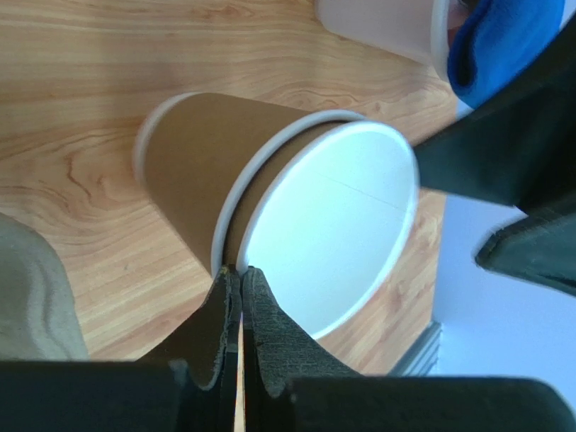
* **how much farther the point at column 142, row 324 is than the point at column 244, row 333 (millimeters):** 166
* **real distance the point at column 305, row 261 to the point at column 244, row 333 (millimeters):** 97
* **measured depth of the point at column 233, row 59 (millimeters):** 279
